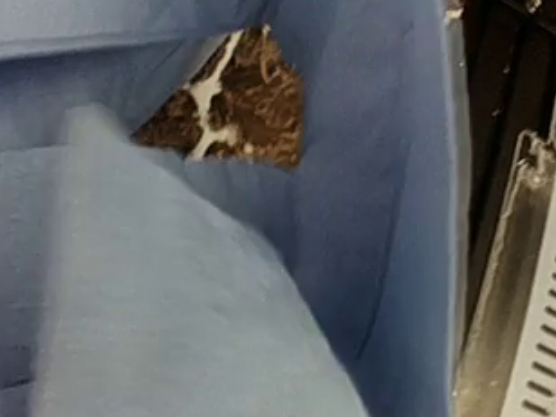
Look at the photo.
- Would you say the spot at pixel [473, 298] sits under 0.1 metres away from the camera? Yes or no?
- no
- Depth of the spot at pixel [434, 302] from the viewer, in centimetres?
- 12.4 centimetres
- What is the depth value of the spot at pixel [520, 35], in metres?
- 0.387 metres
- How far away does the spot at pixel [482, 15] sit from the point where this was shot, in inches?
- 15.1 inches
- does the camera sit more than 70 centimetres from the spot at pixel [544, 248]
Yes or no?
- no
